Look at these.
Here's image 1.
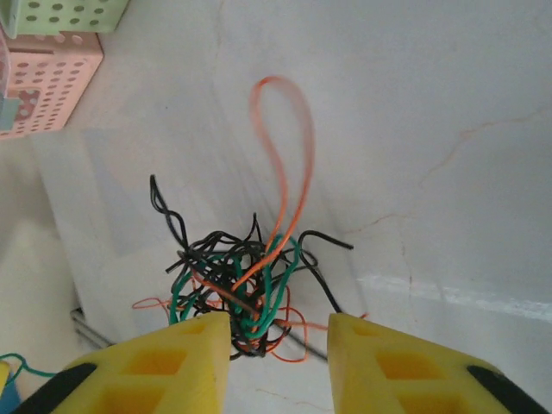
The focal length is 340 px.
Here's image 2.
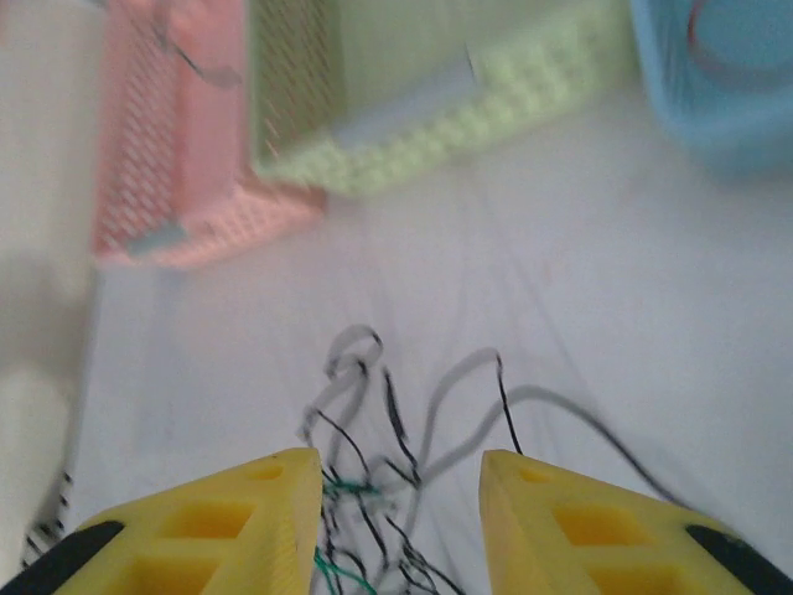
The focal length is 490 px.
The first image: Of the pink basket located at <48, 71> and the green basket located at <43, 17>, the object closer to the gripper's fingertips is the green basket.
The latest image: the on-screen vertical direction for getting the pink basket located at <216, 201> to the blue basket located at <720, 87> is up
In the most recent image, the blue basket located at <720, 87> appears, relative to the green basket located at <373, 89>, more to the right.
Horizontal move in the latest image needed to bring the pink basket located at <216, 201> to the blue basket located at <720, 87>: right.
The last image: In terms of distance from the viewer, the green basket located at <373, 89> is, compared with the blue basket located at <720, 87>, farther.
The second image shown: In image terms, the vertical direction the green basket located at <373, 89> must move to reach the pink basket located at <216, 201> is down.
